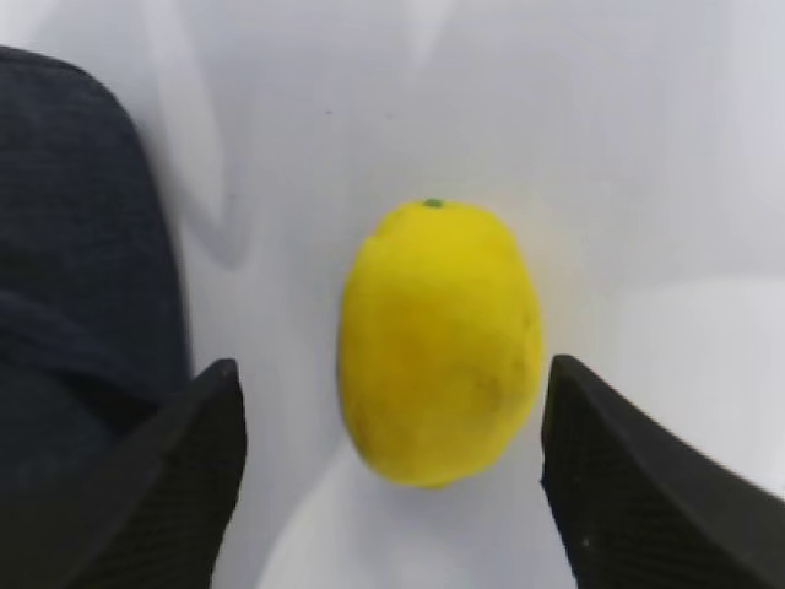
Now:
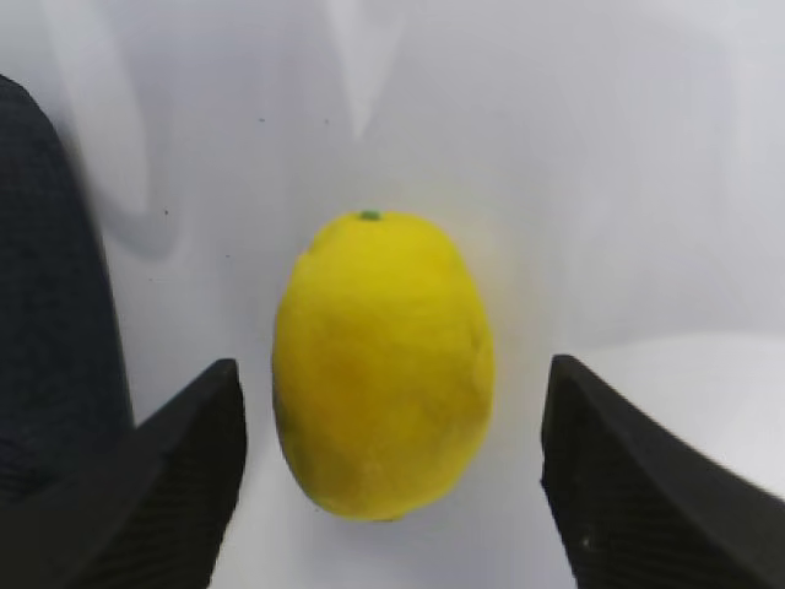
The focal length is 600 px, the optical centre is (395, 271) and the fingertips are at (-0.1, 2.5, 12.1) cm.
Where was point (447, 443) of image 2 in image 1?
[495, 415]
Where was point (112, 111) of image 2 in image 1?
[193, 108]
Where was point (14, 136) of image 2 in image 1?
[103, 129]
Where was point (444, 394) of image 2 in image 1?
[495, 369]
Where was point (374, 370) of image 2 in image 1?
[434, 346]
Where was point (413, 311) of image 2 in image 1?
[470, 290]
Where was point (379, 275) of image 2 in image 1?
[442, 259]
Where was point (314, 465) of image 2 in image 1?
[371, 432]
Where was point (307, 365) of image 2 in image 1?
[370, 339]
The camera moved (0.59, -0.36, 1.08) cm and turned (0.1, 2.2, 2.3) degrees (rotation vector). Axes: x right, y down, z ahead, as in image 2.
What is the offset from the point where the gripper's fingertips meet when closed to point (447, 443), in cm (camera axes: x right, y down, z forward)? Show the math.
Match in image 1: (495, 415)
Lens distortion: small
Corrected for the turn = (495, 415) rotated by (-0.1, -2.2, -2.3) degrees = (477, 412)
Disparity in y = 412 - 443 = -31 px
Pixels from centre = 412 - 271 = 141 px
Depth = (focal length × move down - pixels from centre × move ahead) / disparity = (600 × (-0.36) - 141 × 1.08) / (-31) = (-216 - 152.28) / (-31) = -368.28 / (-31) = 11.9 cm
Right of the camera = (x - centre x) × depth / focal length = (447 - 395) × 11.9 / 600 = 1.0 cm
Down from the camera = (y - centre y) × depth / focal length = (443 - 271) × 11.9 / 600 = 3.4 cm
Offset = (right, down, depth) - fingertips = (1.0, 3.4, 11.9) - (-0.1, 2.5, 12.1) = (1.1, 0.9, -0.2) cm
Between the fingers? yes
